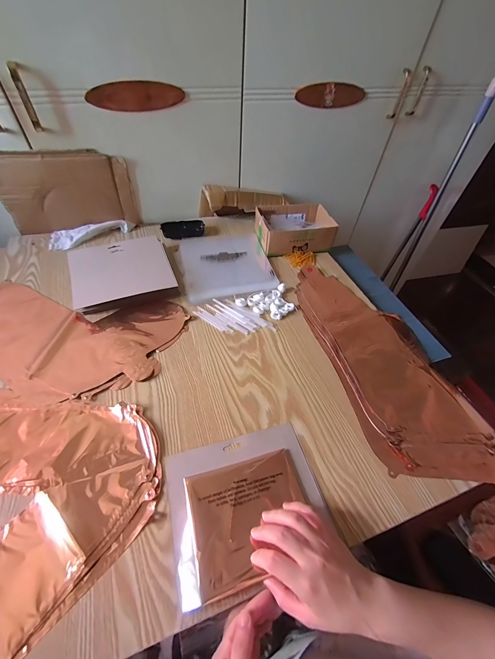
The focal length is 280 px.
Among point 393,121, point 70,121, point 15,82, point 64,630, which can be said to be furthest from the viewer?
point 393,121

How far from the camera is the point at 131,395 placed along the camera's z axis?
0.46m

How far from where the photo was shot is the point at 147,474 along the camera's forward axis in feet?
1.24

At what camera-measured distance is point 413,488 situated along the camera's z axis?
1.293 ft

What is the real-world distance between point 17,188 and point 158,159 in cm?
31.9

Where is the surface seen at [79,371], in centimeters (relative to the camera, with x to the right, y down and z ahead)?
(-28.7, 7.2, 47.9)

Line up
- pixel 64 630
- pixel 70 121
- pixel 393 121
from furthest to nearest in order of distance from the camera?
1. pixel 393 121
2. pixel 70 121
3. pixel 64 630

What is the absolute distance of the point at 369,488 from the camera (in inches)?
15.41

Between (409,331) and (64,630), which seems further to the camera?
(409,331)

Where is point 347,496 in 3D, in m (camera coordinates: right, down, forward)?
(0.137, 0.228, 0.383)

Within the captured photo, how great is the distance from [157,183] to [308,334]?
547mm

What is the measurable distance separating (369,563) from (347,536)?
16.2cm

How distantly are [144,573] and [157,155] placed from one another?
78.9cm

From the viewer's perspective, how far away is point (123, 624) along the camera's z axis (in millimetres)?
294

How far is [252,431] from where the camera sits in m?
0.43

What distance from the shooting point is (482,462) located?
16.74 inches

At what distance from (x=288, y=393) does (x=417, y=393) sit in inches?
9.07

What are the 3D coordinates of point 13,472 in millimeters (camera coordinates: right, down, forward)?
(-316, 193, 378)

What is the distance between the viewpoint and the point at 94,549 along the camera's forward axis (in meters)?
0.33

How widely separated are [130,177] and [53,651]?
2.677 feet

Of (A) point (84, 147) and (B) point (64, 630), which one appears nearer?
(B) point (64, 630)

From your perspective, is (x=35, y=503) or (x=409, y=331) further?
(x=409, y=331)

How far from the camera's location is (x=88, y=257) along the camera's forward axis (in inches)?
24.06
